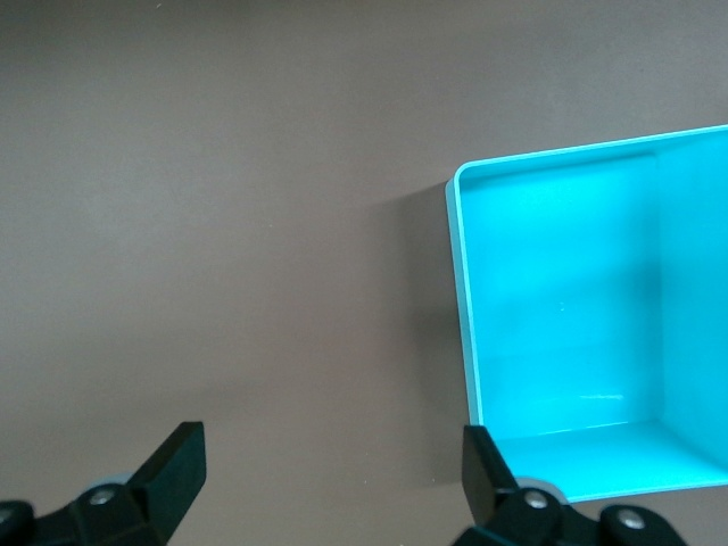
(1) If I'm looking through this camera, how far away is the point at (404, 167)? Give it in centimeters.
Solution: 45.4
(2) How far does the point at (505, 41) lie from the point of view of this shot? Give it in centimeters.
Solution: 43.5
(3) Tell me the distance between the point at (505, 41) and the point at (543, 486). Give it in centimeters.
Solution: 43.8
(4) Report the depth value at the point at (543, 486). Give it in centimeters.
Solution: 42.2
